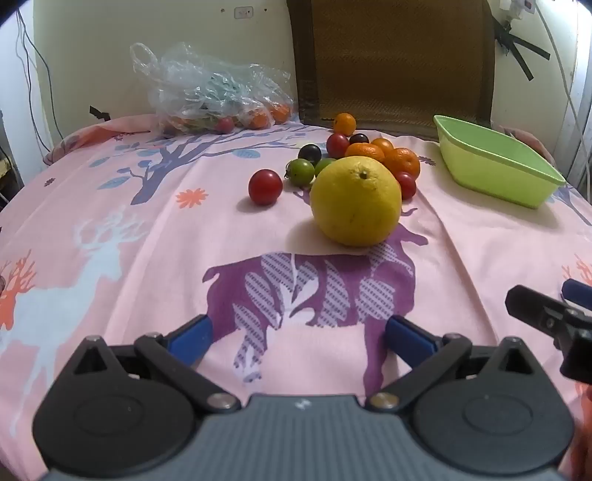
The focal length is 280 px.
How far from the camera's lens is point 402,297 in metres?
0.160

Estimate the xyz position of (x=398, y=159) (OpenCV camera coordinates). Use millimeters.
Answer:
(93, -91, 243)

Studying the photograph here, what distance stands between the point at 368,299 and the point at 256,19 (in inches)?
18.85

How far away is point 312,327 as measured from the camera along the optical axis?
5.77 inches

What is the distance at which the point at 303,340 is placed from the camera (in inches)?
5.53

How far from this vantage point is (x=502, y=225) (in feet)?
0.711

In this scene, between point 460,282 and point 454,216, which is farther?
point 454,216

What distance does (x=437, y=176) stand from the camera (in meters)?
0.280

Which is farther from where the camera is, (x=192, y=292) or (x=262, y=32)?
(x=262, y=32)

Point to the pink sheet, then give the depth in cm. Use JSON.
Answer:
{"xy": [147, 229], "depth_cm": 20.2}

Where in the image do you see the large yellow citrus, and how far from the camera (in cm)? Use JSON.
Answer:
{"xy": [356, 202], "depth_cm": 16.1}

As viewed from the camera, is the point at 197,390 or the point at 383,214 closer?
the point at 197,390

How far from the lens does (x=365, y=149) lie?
25.5 cm

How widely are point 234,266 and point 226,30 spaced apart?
1.455 feet

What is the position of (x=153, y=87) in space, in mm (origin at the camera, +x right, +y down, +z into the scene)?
(-259, -289, 361)

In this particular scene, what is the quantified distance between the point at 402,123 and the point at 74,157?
0.608 m

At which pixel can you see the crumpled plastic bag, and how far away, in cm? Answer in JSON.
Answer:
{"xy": [207, 96], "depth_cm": 34.5}

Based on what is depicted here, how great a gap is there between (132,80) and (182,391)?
603 millimetres

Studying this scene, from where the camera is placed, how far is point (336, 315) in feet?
0.499

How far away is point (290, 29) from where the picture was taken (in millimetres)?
352
